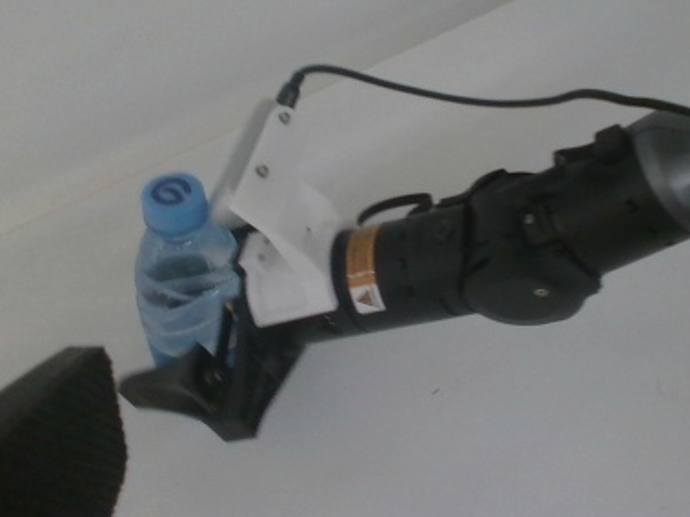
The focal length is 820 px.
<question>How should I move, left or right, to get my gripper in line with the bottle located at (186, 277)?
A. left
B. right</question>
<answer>A. left</answer>
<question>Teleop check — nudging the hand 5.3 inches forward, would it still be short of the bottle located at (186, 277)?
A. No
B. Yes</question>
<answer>B. Yes</answer>
